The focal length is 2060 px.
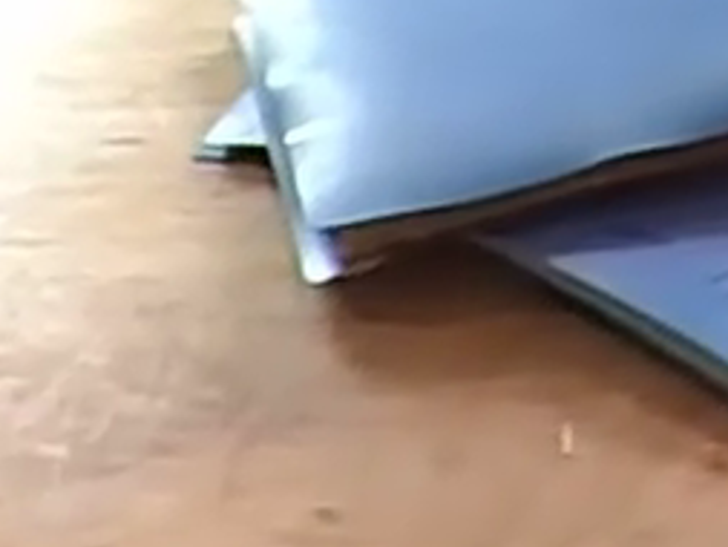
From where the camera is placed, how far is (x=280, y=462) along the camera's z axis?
720 mm

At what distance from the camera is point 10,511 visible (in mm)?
717

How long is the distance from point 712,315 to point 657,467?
0.069 meters

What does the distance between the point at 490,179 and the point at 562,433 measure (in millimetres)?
124

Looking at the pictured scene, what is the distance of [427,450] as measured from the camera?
2.342 ft

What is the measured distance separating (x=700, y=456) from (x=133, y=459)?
19.8cm

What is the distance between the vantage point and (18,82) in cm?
103.5

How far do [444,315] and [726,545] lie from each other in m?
0.167

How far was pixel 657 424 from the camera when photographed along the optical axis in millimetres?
707

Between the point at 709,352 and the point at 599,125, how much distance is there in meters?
0.118

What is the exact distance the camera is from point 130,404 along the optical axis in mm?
762

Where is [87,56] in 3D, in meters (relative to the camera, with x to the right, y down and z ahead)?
(-0.140, -0.110, 1.041)

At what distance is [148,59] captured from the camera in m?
1.020

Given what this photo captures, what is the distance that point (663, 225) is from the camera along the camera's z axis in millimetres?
769

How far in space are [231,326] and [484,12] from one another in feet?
0.687

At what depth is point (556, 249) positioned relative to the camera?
2.556 ft

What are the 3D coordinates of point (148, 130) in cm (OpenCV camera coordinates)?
(-10.0, -6.6, 95.1)

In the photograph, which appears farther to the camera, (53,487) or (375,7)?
(375,7)

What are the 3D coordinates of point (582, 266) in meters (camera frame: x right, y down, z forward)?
(0.082, -0.003, 0.771)
